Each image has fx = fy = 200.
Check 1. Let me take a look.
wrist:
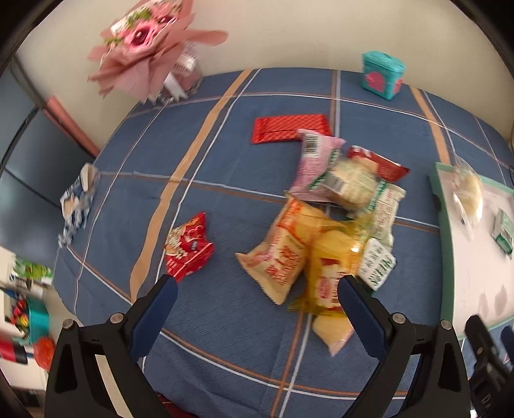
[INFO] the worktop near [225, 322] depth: 197 millimetres.
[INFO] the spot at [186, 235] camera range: 202 millimetres.
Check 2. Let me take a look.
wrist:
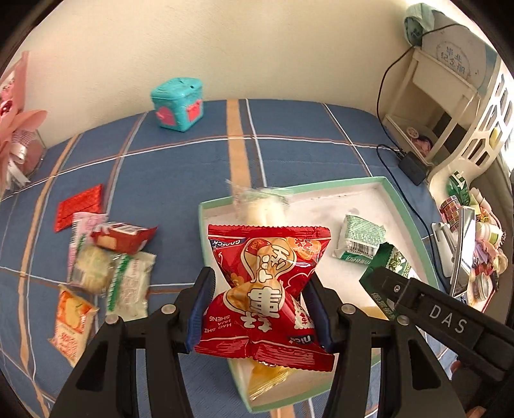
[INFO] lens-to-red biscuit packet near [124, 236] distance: 178 millimetres.
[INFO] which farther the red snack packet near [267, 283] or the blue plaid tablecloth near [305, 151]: The blue plaid tablecloth.
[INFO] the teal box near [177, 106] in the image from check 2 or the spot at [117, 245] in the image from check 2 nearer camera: The spot at [117, 245] in the image from check 2.
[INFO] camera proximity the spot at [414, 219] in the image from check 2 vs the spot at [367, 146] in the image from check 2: The spot at [414, 219] in the image from check 2.
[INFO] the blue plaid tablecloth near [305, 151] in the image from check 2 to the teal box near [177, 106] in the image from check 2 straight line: 231 millimetres.
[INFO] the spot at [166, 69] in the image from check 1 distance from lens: 275 millimetres.
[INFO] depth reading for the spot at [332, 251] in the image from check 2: 230 millimetres.
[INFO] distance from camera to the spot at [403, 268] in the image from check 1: 173 millimetres.
